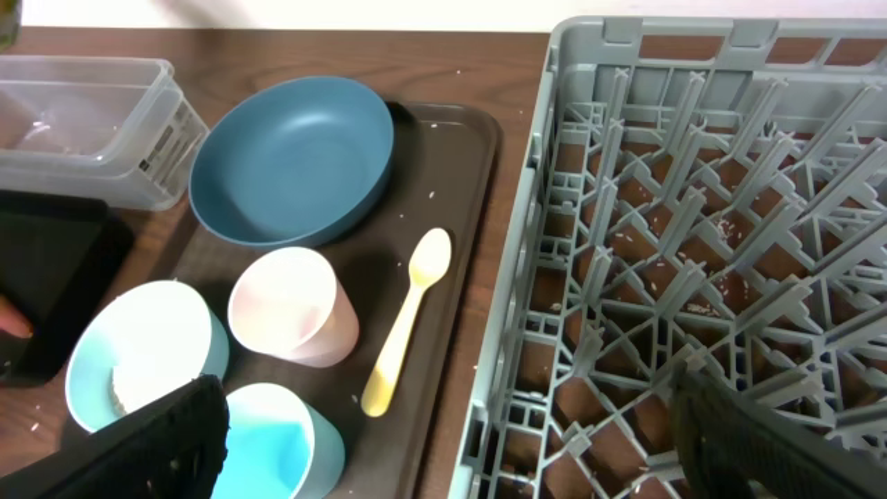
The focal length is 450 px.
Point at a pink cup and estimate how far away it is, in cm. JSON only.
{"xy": [291, 311], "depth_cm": 34.3}
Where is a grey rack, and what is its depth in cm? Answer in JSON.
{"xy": [722, 293], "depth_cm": 33.2}
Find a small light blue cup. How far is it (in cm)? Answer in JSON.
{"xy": [284, 462], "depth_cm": 32.8}
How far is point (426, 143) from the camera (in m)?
0.46
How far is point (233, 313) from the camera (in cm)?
30.2
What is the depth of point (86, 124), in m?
0.56
